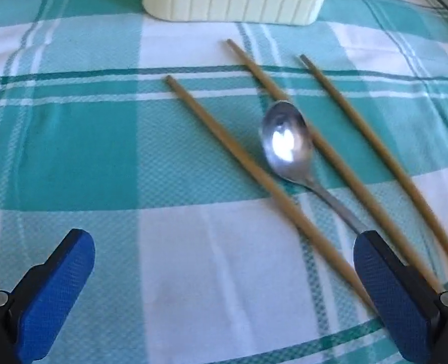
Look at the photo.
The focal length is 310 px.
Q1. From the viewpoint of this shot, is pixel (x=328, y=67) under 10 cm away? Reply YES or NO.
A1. NO.

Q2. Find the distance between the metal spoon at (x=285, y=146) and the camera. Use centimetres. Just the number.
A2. 16.1

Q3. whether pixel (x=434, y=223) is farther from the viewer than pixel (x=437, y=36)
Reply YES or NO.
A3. NO.

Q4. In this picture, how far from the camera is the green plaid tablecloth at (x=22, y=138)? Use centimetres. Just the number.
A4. 15.2

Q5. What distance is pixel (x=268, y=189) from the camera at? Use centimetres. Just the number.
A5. 16.0

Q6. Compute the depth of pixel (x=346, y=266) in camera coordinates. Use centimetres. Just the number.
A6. 14.5

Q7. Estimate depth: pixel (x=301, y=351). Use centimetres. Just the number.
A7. 12.5

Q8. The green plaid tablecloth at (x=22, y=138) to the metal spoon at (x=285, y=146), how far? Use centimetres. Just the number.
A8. 14.9

